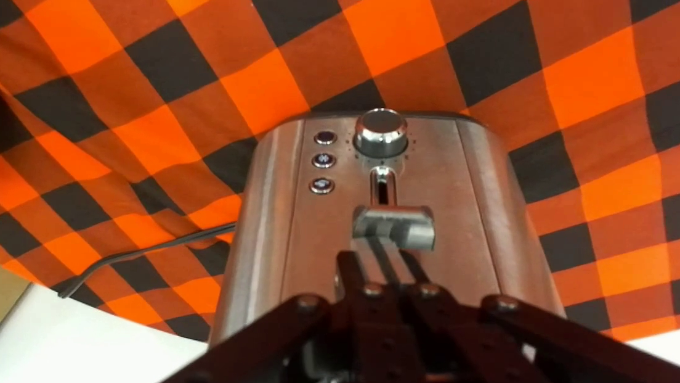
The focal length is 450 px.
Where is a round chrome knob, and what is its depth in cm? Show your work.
Location: (381, 132)
Edges: (355, 133), (406, 133)
Size in the image = 406 - 355 = 51 px
Real size: about 2.5 cm
Depth = focal length * real size / size in the image = 450 * 2.5 / 51 = 22.1 cm
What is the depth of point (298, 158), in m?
0.23
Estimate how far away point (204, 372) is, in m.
0.10
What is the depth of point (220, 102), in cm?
28.0
